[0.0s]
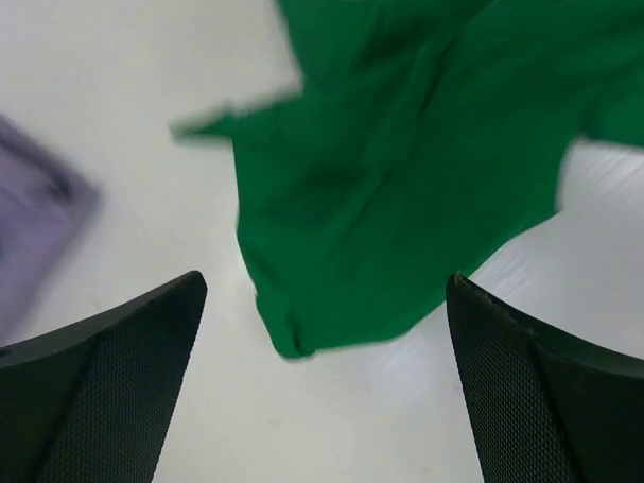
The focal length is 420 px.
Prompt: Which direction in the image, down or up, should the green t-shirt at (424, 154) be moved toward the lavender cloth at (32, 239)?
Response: down

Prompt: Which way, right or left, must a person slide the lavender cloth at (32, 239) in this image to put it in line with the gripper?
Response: right

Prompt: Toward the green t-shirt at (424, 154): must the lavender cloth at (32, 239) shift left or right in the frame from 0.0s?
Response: right

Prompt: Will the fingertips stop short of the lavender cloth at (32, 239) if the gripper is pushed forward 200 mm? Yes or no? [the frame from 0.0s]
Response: No.

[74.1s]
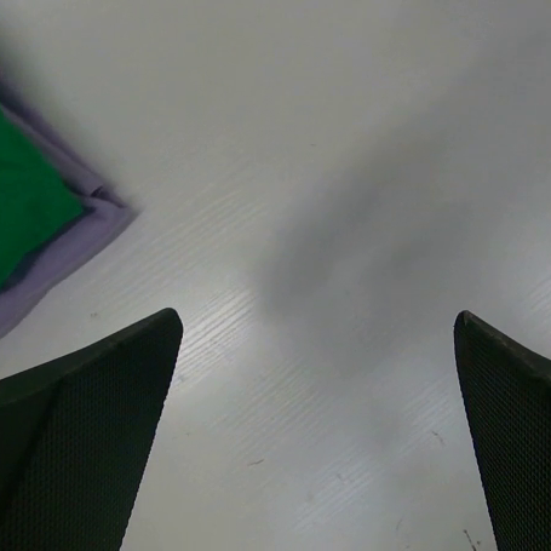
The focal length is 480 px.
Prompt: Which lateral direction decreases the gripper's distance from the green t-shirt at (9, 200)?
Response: left

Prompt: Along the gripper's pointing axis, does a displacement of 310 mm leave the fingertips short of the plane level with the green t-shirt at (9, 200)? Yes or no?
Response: No.

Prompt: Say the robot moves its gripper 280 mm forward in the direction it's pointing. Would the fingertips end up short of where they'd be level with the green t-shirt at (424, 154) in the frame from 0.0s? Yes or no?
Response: No.

